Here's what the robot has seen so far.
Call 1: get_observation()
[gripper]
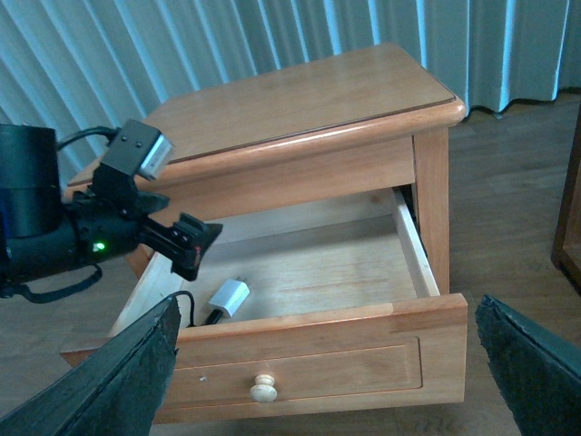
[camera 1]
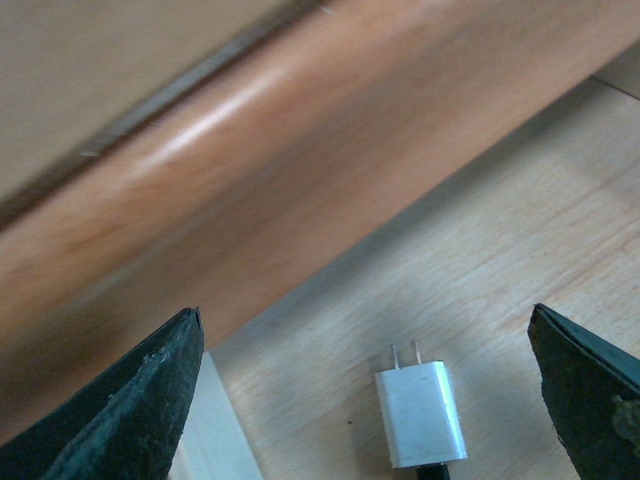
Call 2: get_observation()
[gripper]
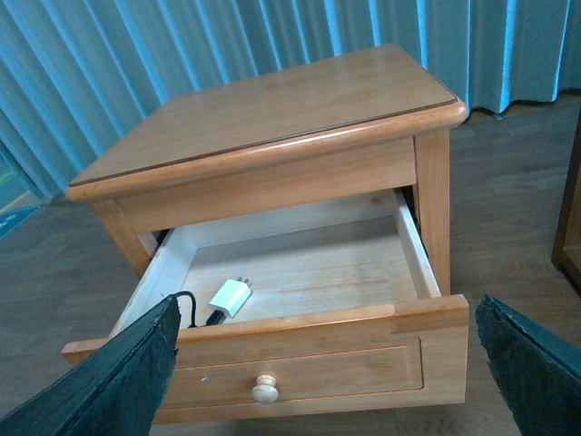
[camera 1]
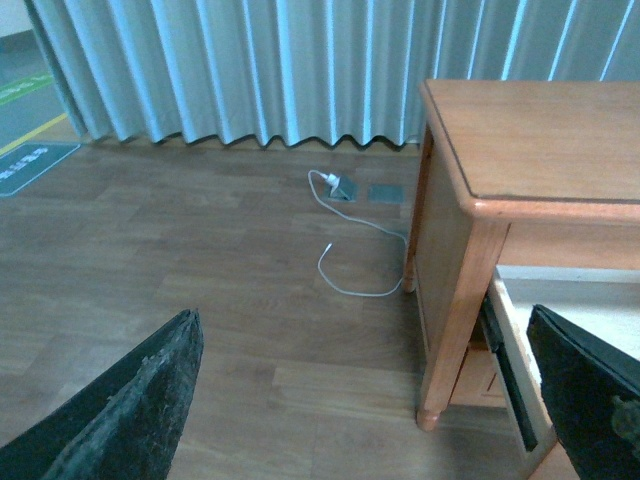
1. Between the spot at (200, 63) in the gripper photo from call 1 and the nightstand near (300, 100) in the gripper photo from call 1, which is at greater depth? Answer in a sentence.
Of the spot at (200, 63) in the gripper photo from call 1 and the nightstand near (300, 100) in the gripper photo from call 1, the one farther from the camera is the spot at (200, 63) in the gripper photo from call 1.
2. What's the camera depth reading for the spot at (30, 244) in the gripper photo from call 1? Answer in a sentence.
The spot at (30, 244) in the gripper photo from call 1 lies at roughly 9.7 in from the camera.
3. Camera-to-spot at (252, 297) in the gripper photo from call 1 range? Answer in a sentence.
The camera sees the spot at (252, 297) in the gripper photo from call 1 at a depth of 19.2 in.
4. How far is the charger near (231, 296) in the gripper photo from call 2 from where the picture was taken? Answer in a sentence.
From where the picture was taken, the charger near (231, 296) in the gripper photo from call 2 is about 18.7 in away.
